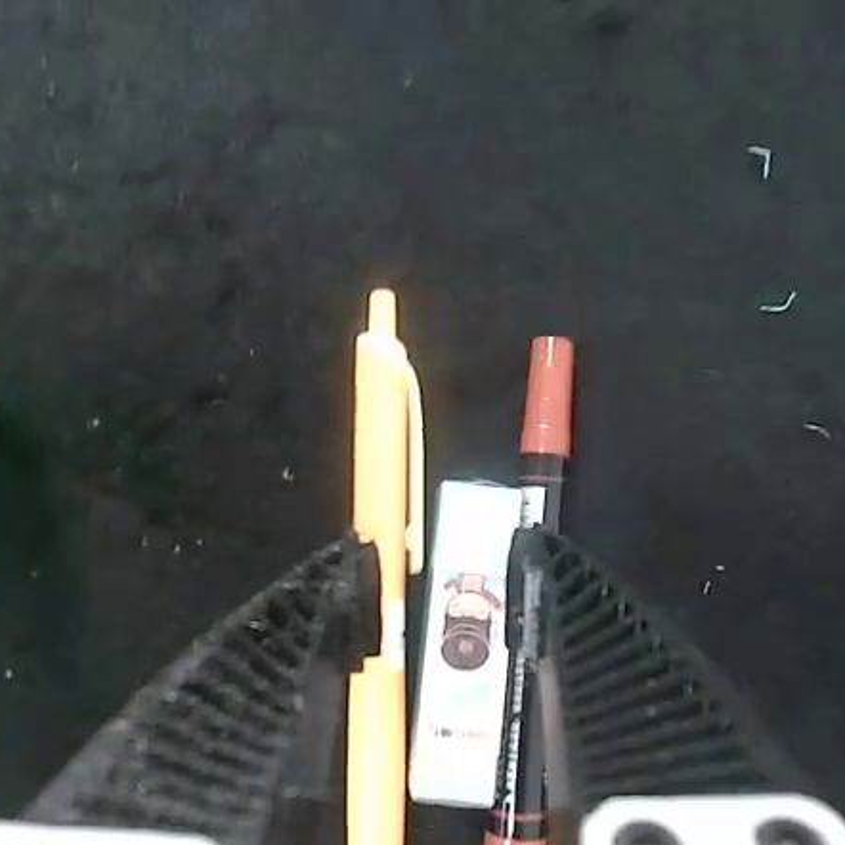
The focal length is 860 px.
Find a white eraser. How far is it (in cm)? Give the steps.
Position in the image: (457, 708)
Endpoints: (449, 805), (481, 484)
Span in the image = √((481 - 449)² + (805 - 484)²) = 323 px
Real span ≈ 6.1 cm
Distance from the camera = focal length · real span / span in the image = 860 · 6.1 / 323 = 16.2 cm
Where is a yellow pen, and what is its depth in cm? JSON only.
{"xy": [390, 473], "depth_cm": 17.0}
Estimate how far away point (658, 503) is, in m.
0.187
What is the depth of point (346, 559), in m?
0.127
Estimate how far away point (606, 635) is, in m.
0.108
